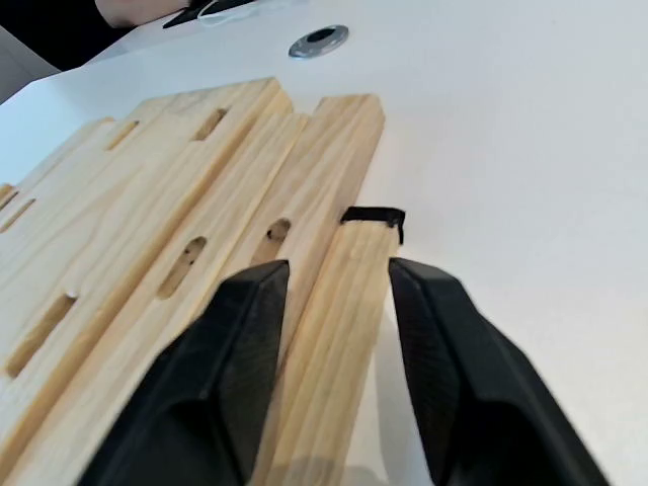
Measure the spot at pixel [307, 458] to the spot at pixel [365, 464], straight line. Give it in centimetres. Approximately 1.7 cm.
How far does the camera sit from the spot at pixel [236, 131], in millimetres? Approximately 173 mm.
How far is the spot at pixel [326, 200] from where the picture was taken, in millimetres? Approximately 125 mm.
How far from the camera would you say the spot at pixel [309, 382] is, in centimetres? Approximately 9.8 cm.
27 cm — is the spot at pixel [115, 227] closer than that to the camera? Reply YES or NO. YES.
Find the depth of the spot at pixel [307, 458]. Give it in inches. Approximately 3.4 in.
